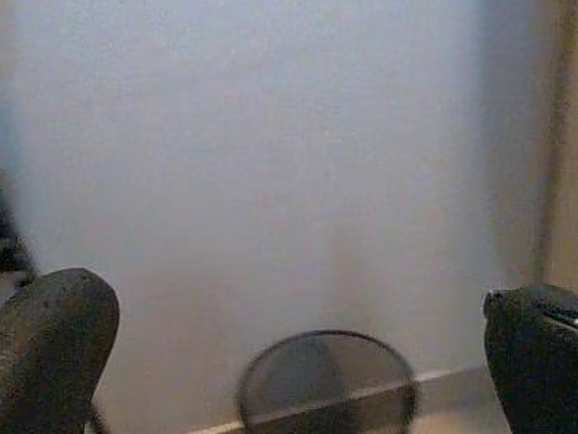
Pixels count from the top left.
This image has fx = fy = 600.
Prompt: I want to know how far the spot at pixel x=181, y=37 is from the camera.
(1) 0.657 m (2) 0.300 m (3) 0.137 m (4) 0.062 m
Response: (1) 0.657 m

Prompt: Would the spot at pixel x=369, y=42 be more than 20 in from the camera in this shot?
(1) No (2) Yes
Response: (2) Yes

